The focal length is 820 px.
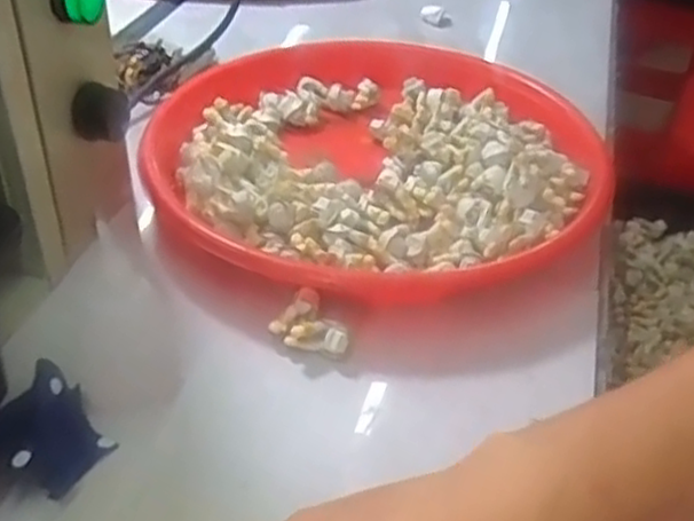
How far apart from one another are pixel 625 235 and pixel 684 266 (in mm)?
67

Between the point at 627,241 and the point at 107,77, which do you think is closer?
the point at 107,77

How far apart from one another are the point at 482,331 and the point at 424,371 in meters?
0.038

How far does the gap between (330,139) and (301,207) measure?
0.126 metres

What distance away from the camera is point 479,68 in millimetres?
622

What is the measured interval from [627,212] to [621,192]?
2.9 cm

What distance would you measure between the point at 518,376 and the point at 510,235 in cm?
8.7

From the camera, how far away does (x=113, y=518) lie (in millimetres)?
343

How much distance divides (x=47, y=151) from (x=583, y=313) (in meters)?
0.301

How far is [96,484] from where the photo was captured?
0.354 meters

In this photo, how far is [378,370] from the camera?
16.22 inches

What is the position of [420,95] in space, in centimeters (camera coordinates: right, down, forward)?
(5.7, -12.6, 62.5)

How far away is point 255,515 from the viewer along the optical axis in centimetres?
35.5

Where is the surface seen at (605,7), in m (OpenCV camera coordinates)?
(0.261, -0.256, 0.816)

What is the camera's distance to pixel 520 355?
0.423 m

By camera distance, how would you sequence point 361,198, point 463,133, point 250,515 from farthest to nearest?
point 463,133 > point 361,198 > point 250,515

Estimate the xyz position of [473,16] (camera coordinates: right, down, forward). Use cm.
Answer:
(13.5, -26.0, 86.6)

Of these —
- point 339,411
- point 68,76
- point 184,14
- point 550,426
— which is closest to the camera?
point 550,426

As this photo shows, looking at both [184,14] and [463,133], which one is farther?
[184,14]

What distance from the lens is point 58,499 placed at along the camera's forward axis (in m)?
0.350

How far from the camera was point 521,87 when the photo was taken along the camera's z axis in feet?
1.971

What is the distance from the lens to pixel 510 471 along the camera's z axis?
260mm
